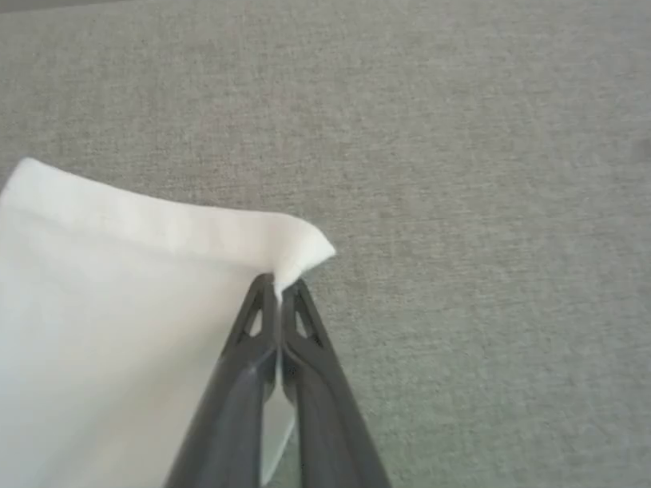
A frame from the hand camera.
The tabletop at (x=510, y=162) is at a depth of 13.9 cm.
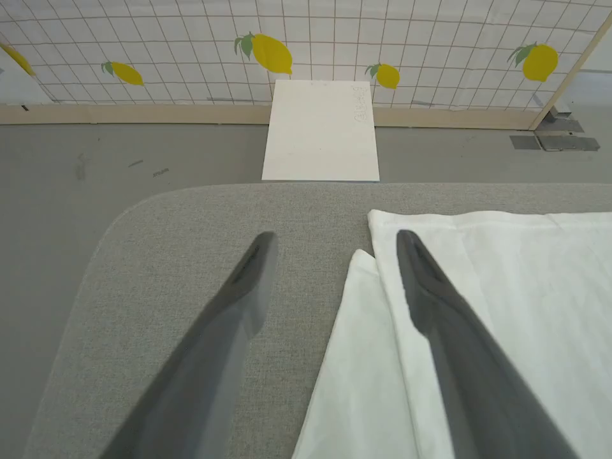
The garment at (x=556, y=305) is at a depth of 23.3 cm.
